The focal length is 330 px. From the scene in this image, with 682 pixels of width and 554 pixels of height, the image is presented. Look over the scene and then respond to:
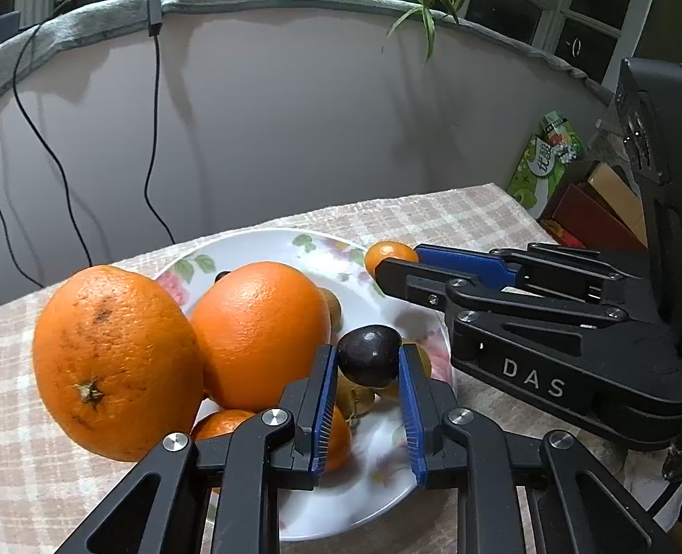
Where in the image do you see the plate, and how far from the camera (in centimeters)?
(357, 497), 11.8 centimeters

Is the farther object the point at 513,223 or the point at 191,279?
the point at 513,223

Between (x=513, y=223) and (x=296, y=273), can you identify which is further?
(x=513, y=223)

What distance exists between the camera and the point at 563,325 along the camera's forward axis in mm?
78

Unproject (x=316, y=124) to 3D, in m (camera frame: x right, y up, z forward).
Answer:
(-0.035, 0.202, 0.407)

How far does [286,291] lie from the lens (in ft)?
0.45

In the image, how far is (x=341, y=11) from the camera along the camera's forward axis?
29.7cm

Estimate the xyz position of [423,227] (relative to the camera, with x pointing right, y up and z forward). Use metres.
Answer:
(0.075, 0.045, 0.293)

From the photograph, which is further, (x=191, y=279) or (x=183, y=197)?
(x=183, y=197)

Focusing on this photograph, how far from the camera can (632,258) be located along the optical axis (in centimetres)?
10.9

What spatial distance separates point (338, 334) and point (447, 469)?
0.14m

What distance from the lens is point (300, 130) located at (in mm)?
404

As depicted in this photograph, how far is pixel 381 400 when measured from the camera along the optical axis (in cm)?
16.6

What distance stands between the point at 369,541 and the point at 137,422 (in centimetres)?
12.0

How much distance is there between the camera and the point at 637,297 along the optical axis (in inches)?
3.10

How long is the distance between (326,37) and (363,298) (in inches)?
12.57

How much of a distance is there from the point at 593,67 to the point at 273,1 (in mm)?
1919

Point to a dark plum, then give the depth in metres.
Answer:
(368,355), 0.116 metres

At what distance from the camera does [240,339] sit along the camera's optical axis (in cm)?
12.4
